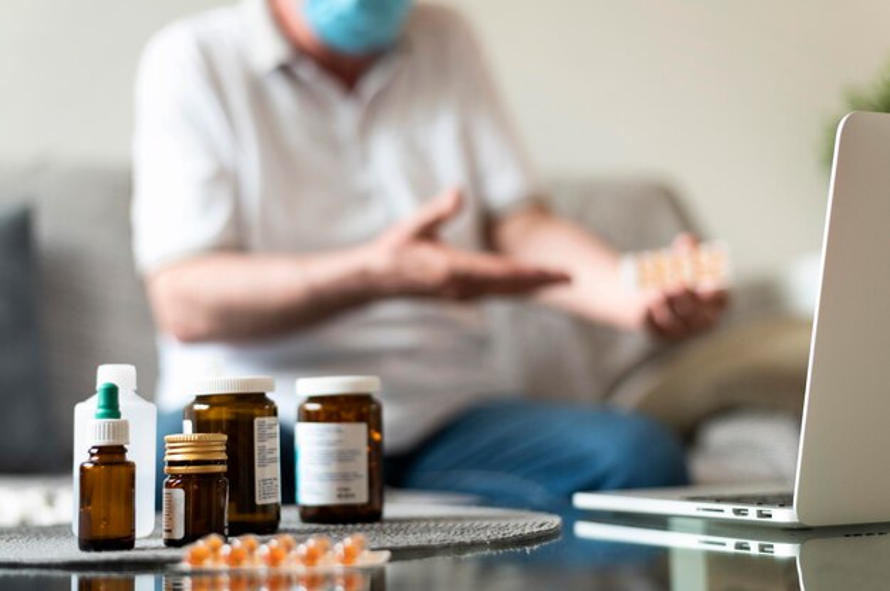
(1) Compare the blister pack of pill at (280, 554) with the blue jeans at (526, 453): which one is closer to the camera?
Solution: blister pack of pill
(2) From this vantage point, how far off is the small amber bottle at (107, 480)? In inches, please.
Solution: 35.9
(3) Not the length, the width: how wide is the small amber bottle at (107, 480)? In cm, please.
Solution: 2.7
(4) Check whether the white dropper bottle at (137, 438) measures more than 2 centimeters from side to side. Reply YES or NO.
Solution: YES.
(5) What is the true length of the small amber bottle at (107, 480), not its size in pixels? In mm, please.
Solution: 80
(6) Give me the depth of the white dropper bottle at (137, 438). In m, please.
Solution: 0.987
